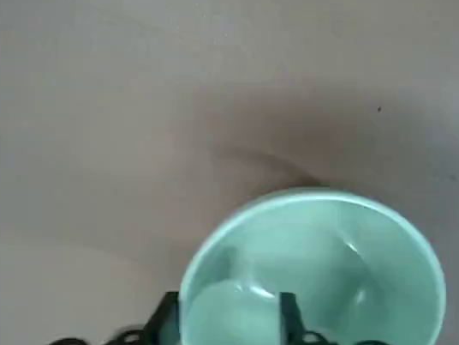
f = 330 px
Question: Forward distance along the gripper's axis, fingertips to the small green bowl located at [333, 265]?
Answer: Approximately 3 centimetres.

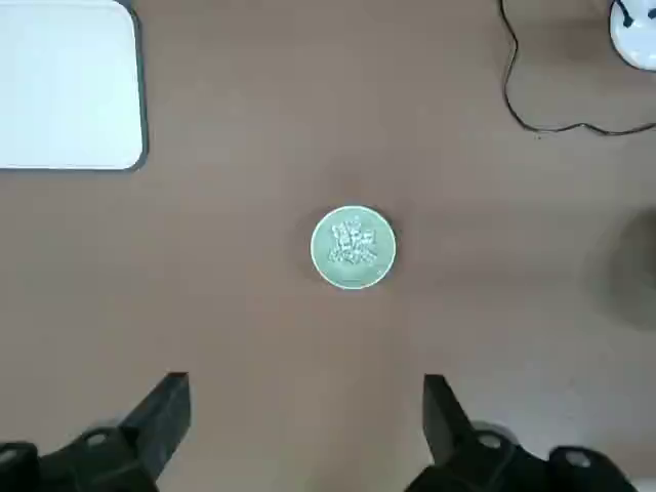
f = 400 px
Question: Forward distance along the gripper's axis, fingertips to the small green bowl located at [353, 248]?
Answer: Approximately 44 centimetres.

